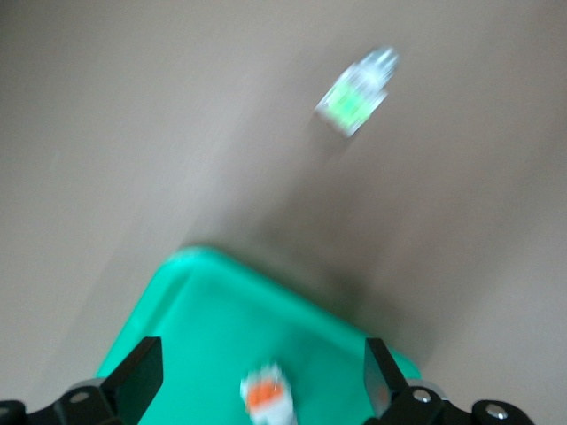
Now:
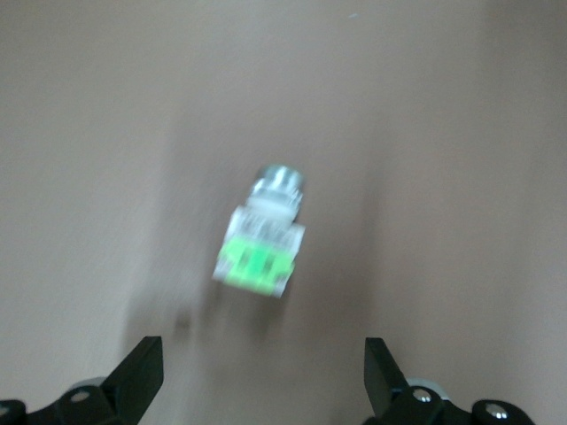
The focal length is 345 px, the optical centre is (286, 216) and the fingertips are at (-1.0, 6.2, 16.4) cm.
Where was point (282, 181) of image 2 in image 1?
[387, 57]
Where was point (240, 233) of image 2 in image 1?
[348, 82]
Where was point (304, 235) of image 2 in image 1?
[385, 98]
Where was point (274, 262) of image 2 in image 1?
[359, 109]
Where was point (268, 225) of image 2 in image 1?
[367, 83]
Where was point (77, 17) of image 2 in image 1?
out of view
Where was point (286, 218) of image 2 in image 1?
[379, 83]
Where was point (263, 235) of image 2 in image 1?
[361, 89]
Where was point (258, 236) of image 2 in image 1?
[357, 88]
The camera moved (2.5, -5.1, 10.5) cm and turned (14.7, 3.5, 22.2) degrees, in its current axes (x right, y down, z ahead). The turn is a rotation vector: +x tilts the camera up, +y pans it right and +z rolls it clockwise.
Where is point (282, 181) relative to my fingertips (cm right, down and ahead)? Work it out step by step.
In image 1: (387, 57)
Lens distortion: small
With the camera's turn undone = (387, 57) rotated by (-14.7, -3.5, -22.2) degrees = (312, 135)
Disparity in y = 135 - 181 = -46 px
Pixels from centre = 135 - 216 = -81 px
Depth = (focal length * move down - pixels from centre * move ahead) / disparity = (345 * (-5.1) - (-81) * 10.5) / (-46) = (-1759.5 - (-850.5)) / (-46) = -909 / (-46) = 19.8 cm
Right of the camera = (x - centre x) * depth / focal length = (282 - 286) * 19.8 / 345 = -0.2 cm
Down from the camera = (y - centre y) * depth / focal length = (181 - 216) * 19.8 / 345 = -2.0 cm
Offset = (right, down, depth) - fingertips = (-0.2, -2.0, 19.8) - (-1.0, 6.2, 16.4) = (0.8, -8.2, 3.4) cm
Is that point where the fingertips would close? no
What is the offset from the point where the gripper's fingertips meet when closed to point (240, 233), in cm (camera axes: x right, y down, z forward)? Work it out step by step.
In image 1: (348, 82)
Lens distortion: small
With the camera's turn undone = (348, 82) rotated by (-14.7, -3.5, -22.2) degrees = (289, 167)
Disparity in y = 167 - 233 = -66 px
Pixels from centre = 167 - 216 = -49 px
Depth = (focal length * move down - pixels from centre * move ahead) / disparity = (345 * (-5.1) - (-49) * 10.5) / (-66) = (-1759.5 - (-514.5)) / (-66) = -1245 / (-66) = 18.9 cm
Right of the camera = (x - centre x) * depth / focal length = (240 - 286) * 18.9 / 345 = -2.5 cm
Down from the camera = (y - centre y) * depth / focal length = (233 - 216) * 18.9 / 345 = 0.9 cm
Offset = (right, down, depth) - fingertips = (-2.5, 0.9, 18.9) - (-1.0, 6.2, 16.4) = (-1.5, -5.3, 2.5) cm
Is that point where the fingertips would close? no
